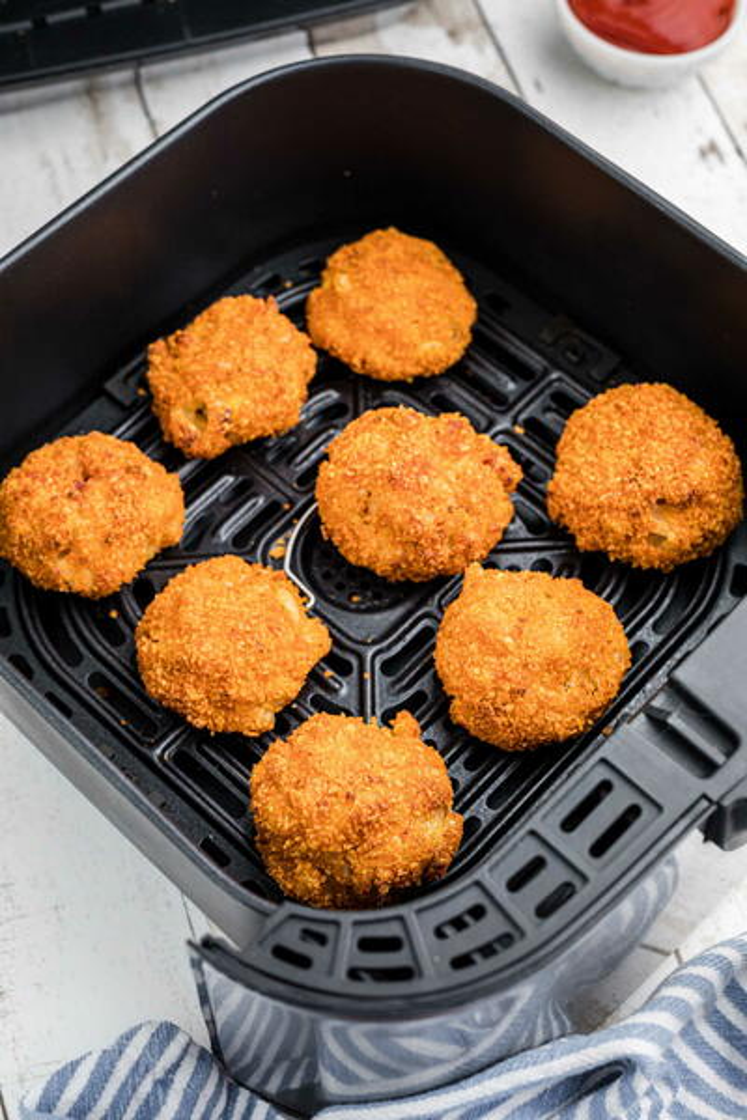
(1) Does the golden brown breaded ball at (353, 811) surpass 3.2 centimetres in width? Answer yes or no.
Solution: Yes
(2) Find the depth of the golden brown breaded ball at (353, 811). In cm, please.
Solution: About 62.9 centimetres
